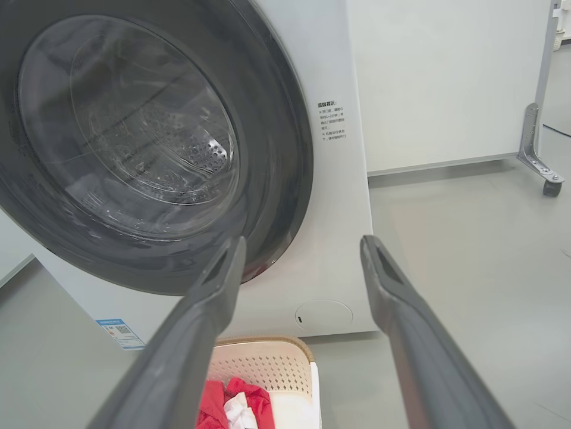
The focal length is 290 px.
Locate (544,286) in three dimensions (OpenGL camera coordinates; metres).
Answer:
(0.528, -0.146, -0.535)

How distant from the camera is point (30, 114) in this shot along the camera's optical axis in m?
0.409

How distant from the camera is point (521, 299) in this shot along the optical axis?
1.734ft

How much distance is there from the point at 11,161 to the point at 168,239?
0.229 meters

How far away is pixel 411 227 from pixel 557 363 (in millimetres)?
462

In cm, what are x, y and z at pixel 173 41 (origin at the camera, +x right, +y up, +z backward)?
(-11.7, 18.2, -33.4)

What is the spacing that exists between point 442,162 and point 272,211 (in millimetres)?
758

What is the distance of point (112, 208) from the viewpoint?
1.649ft

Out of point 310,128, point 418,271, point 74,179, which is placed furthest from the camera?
point 418,271

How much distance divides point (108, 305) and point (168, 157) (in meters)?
0.328

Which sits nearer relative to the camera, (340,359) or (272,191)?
(272,191)

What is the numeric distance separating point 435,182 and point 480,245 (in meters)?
0.357

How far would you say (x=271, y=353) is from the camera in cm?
47.0

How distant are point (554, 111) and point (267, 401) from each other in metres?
1.665

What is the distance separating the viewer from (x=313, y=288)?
1.636 ft

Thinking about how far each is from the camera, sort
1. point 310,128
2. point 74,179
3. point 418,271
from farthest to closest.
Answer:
point 418,271, point 74,179, point 310,128

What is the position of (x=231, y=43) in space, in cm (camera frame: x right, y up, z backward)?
(-5.4, 17.5, -32.0)

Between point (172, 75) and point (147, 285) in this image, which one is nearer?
point (172, 75)

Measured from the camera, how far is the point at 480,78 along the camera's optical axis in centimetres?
79.2

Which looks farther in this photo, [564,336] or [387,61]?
[387,61]

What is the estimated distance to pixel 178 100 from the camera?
40.5cm

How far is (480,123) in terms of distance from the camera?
33.36 inches

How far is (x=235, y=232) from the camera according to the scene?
436 millimetres
